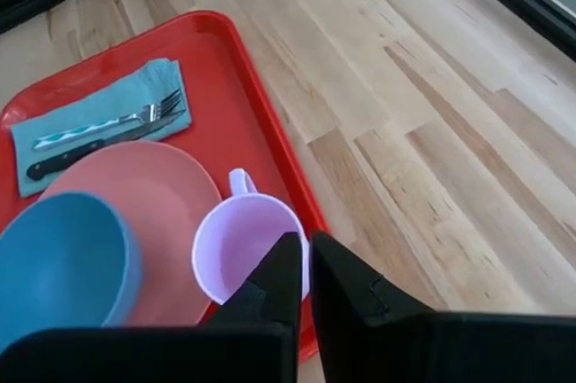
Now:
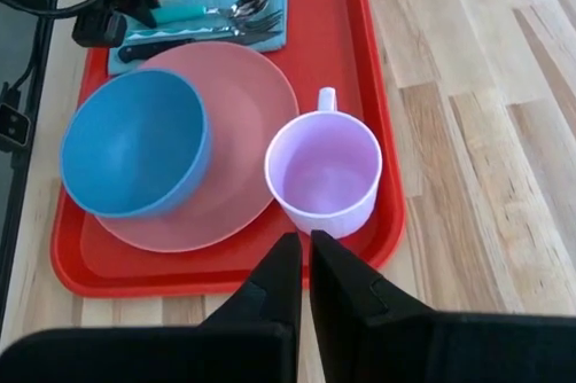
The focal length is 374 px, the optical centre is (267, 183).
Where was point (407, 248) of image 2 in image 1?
hidden
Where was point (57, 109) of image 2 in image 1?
out of view
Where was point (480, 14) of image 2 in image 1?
[357, 58]
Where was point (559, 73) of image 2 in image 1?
[438, 95]
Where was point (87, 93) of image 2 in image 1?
[0, 227]
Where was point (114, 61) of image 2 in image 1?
[24, 182]
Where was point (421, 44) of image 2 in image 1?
[315, 96]
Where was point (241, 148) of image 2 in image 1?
[173, 243]
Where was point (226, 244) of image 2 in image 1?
hidden
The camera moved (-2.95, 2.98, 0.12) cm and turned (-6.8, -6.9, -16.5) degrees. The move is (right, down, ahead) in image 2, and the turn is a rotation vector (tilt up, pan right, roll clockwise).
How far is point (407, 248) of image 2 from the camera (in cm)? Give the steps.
In image 1: hidden, so can't triangulate
Estimated depth ≈ 32.6 cm
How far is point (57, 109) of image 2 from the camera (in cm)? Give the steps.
In image 1: out of view, so can't triangulate
Estimated depth ≈ 48.1 cm
